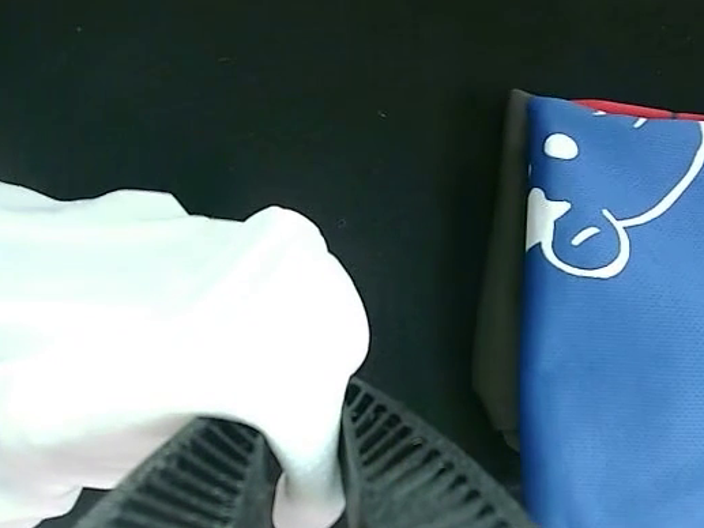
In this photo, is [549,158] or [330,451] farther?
[549,158]

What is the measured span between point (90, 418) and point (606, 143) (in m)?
0.182

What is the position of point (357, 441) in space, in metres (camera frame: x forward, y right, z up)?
(0.107, 0.001, -0.031)

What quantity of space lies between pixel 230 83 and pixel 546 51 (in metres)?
0.137

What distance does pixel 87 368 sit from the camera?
0.123 m

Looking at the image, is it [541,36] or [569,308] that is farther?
[541,36]

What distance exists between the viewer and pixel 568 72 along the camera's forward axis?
0.270m

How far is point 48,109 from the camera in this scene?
241mm

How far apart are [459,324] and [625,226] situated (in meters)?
0.070

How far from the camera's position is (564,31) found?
0.274 metres

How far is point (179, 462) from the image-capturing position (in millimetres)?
98

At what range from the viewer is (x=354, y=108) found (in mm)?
256

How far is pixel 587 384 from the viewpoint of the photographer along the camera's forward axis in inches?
7.50

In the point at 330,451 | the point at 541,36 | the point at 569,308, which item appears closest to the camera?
the point at 330,451

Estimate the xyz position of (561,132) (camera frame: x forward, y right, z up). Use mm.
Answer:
(215, 73, 46)

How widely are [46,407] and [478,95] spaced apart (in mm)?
207

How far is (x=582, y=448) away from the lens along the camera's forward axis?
0.616 feet

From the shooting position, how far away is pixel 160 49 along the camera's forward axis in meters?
0.252

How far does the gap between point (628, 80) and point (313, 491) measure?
0.771 ft

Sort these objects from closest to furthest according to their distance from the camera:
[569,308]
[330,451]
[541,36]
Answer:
[330,451] < [569,308] < [541,36]

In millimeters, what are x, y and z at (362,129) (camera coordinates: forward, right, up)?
(254, 4, 55)

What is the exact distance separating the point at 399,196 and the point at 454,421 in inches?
3.58
